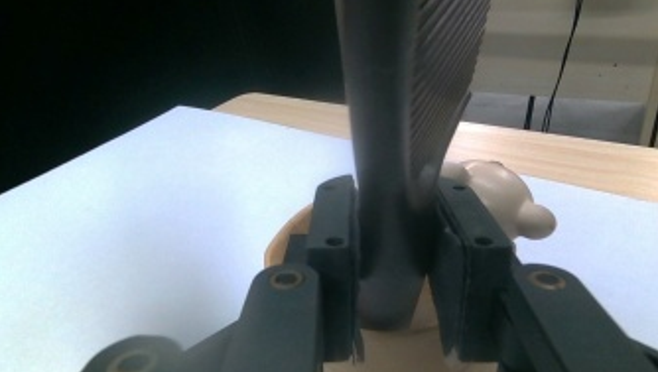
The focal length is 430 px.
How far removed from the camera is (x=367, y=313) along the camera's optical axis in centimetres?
9.4

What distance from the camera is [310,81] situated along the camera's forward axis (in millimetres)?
1370

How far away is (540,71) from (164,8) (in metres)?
1.155

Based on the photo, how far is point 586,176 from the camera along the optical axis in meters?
0.294

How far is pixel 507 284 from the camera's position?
7.2 cm

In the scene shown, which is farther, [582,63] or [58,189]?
[582,63]

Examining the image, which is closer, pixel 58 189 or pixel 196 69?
pixel 58 189

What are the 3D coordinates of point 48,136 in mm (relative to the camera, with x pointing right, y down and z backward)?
(-736, -130, -1160)

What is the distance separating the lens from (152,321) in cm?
23.6

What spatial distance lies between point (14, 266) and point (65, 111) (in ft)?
3.359

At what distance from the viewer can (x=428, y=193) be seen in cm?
8.5

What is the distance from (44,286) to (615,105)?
1.502 metres

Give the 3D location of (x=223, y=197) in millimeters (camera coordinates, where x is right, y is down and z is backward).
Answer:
(-80, 9, -333)

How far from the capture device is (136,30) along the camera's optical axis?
4.158ft

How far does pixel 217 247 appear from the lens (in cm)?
28.1

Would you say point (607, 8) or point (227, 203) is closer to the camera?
point (227, 203)

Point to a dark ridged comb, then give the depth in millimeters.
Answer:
(418, 99), 67 millimeters

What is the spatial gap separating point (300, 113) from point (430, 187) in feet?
1.388
